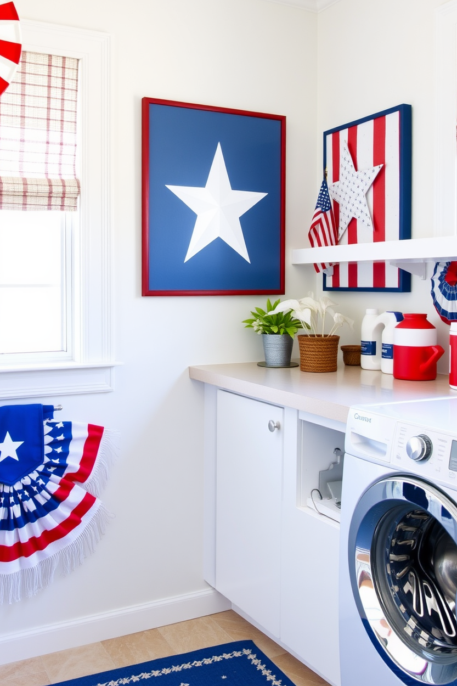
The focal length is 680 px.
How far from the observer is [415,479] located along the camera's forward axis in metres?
1.64

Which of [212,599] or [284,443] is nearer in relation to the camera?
[284,443]

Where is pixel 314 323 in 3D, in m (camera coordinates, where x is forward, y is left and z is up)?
(2.92, -0.37, 0.08)

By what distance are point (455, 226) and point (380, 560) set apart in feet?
3.91

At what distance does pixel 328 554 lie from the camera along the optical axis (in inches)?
81.1

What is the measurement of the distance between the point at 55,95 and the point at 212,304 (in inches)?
40.0

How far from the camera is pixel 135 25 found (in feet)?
8.52

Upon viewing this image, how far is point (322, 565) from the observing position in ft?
6.86

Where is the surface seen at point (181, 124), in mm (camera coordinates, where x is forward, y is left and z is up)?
(2693, 189, 878)

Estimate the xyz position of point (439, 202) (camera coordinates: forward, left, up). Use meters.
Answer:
(2.42, -0.75, 0.50)

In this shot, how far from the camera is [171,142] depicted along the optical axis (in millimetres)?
2677

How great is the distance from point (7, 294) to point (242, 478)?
3.67ft

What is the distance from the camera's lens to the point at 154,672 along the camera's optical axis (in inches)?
95.0

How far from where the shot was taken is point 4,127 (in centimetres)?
242

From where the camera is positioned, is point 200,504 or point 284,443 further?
point 200,504

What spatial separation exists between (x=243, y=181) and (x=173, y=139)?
35 cm

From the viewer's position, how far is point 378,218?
2.70 meters

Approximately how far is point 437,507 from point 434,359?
0.86 meters

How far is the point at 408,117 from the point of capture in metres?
2.53

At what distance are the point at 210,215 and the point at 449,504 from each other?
163 cm
